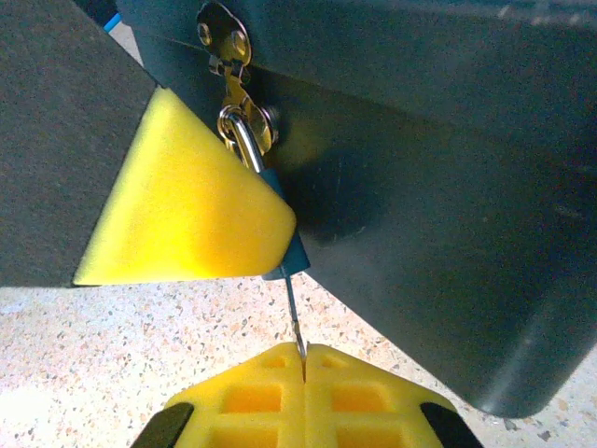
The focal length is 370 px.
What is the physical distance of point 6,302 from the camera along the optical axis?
0.301 meters

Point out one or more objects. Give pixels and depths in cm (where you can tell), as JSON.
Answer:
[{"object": "tin", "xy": [448, 233]}, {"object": "key", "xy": [294, 314]}, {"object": "padlock", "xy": [296, 246], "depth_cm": 8.3}]

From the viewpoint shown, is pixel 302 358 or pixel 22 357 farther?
pixel 22 357

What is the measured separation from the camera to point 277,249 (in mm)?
79

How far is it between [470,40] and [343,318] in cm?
13.6

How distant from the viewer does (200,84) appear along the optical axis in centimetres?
11.1

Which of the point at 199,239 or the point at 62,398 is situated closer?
the point at 199,239

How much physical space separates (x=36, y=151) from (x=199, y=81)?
65 millimetres

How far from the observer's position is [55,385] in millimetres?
229

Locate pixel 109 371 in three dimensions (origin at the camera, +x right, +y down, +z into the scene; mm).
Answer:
(-112, 85, 214)

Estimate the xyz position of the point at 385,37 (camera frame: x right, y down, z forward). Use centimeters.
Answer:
(1.3, -2.8, 5.3)

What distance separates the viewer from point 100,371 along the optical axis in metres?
0.217

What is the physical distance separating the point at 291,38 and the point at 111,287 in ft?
0.772

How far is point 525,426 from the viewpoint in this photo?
4.72 inches

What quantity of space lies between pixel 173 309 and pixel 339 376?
0.541 feet

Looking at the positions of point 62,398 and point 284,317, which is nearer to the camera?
point 284,317

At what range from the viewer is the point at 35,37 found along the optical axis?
0.054 metres

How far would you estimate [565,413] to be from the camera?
117 mm
